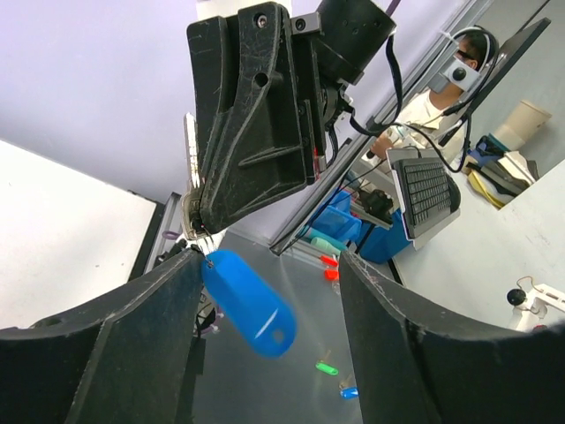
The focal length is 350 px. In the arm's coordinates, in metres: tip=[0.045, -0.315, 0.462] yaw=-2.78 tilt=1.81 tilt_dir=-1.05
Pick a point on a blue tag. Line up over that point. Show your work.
Blue tag: pixel (251, 305)
Where the gripper would land: below the picture
Gap right in the picture ≈ -0.002 m
Gap up in the picture ≈ -0.023 m, after correcting for the viewing angle (in raw pixels, the point is above the landing spot)
Picture right, in the arm's axes = (cos(yaw), sin(yaw)) = (cos(-2.78), sin(-2.78)) = (-0.935, -0.354)
Picture up, in the arm's axes = (-sin(yaw), cos(yaw)) = (0.354, -0.935)
Move = gap right × picture right + gap up × picture up = -0.002 × (-0.935, -0.354) + (-0.023) × (0.354, -0.935) = (-0.006, 0.022) m
Target = tip + move = (0.045, -0.315) + (-0.006, 0.022) = (0.039, -0.293) m
Length of the move = √((-0.006)² + 0.022²) = 0.023 m
Lined up to begin with (within 0.02 m)? 0.023 ≥ 0.02, so no
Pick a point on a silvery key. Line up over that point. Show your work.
Silvery key: pixel (190, 152)
Where the gripper would land: below the picture
Gap right in the picture ≈ -0.049 m
Gap up in the picture ≈ 0.035 m
Picture right, in the arm's axes = (cos(yaw), sin(yaw)) = (cos(-2.78), sin(-2.78)) = (-0.935, -0.354)
Picture up, in the arm's axes = (-sin(yaw), cos(yaw)) = (0.354, -0.935)
Move = gap right × picture right + gap up × picture up = -0.049 × (-0.935, -0.354) + 0.035 × (0.354, -0.935) = (0.058, -0.015) m
Target = tip + move = (0.045, -0.315) + (0.058, -0.015) = (0.103, -0.330) m
Length of the move = √(0.058² + (-0.015)²) = 0.060 m
Lined up to begin with (within 0.02 m)? 0.060 ≥ 0.02, so no
